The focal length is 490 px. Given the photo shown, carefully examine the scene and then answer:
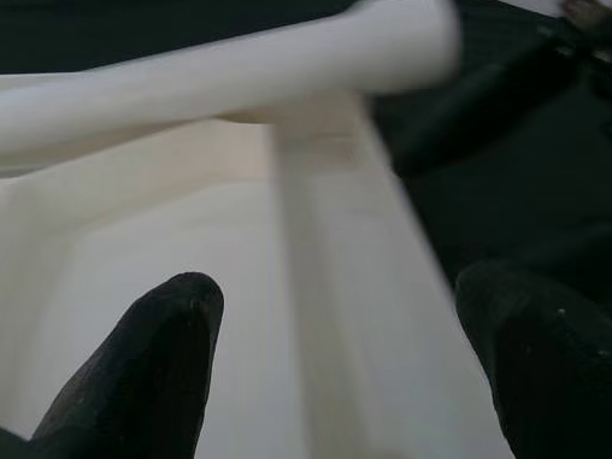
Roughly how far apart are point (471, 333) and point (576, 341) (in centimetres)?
3.1

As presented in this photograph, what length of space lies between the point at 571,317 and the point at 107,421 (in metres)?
0.067

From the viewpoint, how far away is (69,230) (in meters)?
0.235

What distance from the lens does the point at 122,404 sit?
63 mm

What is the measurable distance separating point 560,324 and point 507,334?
0.013 meters

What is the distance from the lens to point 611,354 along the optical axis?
66 mm

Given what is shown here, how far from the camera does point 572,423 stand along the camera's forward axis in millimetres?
69

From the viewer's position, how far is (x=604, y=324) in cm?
7.3

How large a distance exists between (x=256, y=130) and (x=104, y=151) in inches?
2.82

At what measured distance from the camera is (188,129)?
0.764 feet

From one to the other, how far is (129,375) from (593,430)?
0.207 feet

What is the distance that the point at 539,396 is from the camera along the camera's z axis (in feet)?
0.253

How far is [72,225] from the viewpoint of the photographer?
23.5 cm

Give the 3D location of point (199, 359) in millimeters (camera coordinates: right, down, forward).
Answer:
(-19, 23, 89)

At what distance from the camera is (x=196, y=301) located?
0.090 m

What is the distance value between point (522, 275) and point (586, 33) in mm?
129

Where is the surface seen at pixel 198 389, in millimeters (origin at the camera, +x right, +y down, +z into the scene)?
(-19, 28, 88)

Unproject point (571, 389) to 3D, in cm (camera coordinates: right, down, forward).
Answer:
(3.8, 2.3, 6.9)
